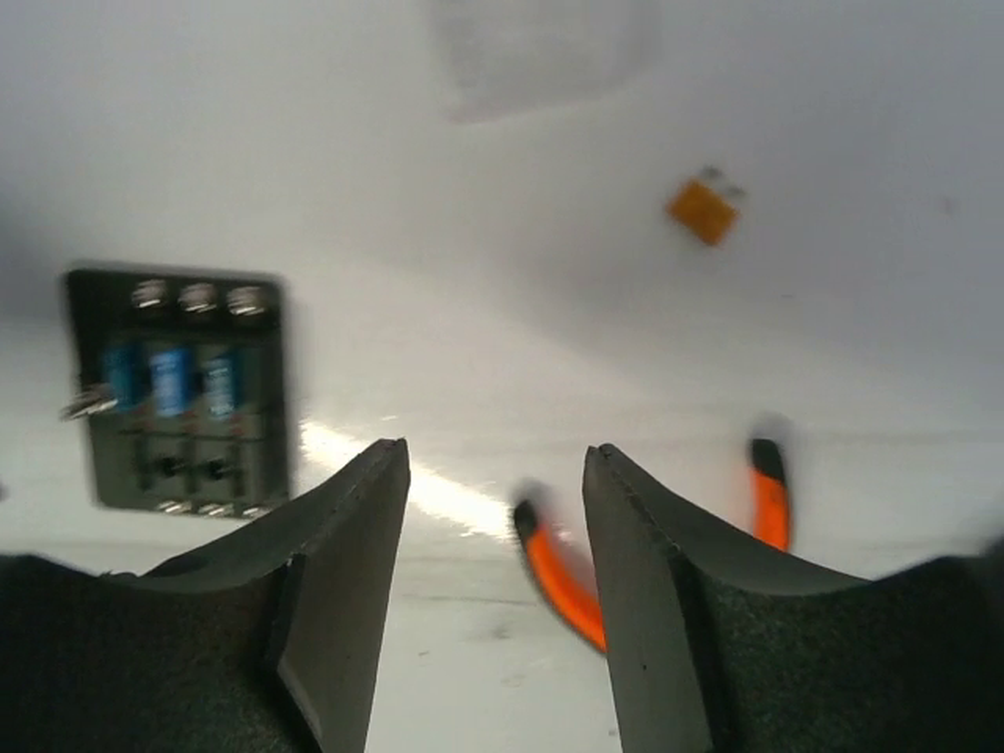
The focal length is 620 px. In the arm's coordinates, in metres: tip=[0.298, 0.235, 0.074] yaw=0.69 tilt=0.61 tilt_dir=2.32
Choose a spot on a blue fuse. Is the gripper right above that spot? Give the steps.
Blue fuse: at (168, 364)
Where the gripper would land: (497, 386)
Offset right in the picture ≈ -0.100 m
Offset up in the picture ≈ 0.011 m
Picture right, in the arm's axes = (cos(yaw), sin(yaw)) = (cos(0.69), sin(0.69)) = (0.771, 0.637)
Picture up, in the arm's axes = (-sin(yaw), cos(yaw)) = (-0.637, 0.771)
Move = offset right * picture right + offset up * picture up = -0.100 * (0.771, 0.637) + 0.011 * (-0.637, 0.771) = (-0.084, -0.055) m
Goal = tip + move = (0.298, 0.235) + (-0.084, -0.055) = (0.214, 0.180) m
Length of the move = sqrt((-0.084)^2 + (-0.055)^2) = 0.100 m
Lined up (within 0.02 m)? 0.100 >= 0.02, so no
